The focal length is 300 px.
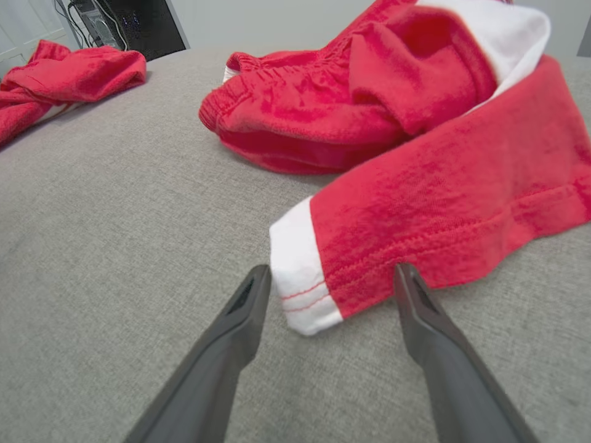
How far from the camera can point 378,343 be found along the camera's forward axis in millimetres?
99

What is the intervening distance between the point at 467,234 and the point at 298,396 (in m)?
0.08

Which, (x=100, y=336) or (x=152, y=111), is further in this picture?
(x=152, y=111)

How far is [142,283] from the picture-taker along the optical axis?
5.92 inches

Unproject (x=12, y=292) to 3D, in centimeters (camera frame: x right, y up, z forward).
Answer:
(-16.2, -4.1, 18.1)

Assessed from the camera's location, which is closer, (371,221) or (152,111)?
(371,221)

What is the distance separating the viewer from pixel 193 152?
21.9cm

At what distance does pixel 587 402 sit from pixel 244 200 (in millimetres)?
158

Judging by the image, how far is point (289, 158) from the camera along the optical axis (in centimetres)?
16.7

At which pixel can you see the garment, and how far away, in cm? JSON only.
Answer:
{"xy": [426, 154], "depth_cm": 9.0}

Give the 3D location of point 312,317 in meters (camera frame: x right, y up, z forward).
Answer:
(0.005, -0.030, 0.094)

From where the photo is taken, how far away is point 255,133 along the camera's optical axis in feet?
0.54

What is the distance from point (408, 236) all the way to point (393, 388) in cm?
4.8

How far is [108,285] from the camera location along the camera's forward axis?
0.518 feet

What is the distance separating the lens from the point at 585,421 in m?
0.07

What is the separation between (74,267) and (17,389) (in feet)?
0.20

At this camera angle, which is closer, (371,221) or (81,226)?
(371,221)

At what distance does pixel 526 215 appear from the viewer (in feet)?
0.34
